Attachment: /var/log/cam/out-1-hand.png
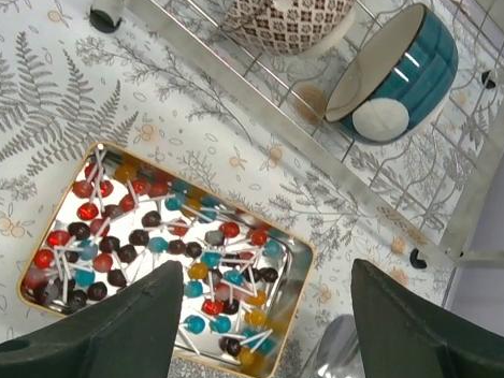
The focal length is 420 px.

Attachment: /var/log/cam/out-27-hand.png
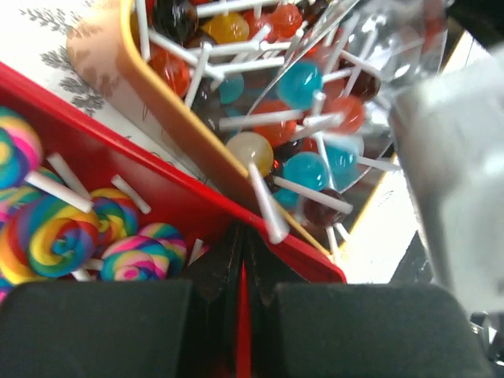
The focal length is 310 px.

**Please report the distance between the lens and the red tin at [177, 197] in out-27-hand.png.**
About 11.5 cm.

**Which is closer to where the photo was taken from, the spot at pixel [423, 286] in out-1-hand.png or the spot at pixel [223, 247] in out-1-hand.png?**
I'd say the spot at pixel [223, 247] in out-1-hand.png.

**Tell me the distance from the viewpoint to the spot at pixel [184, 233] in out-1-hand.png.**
34.0 cm.

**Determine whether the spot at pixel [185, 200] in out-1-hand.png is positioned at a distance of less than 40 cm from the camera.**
yes

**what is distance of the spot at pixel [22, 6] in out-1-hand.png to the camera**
Approximately 32.4 cm.

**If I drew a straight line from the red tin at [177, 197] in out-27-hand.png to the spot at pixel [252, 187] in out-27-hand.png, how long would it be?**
Roughly 2.9 cm.

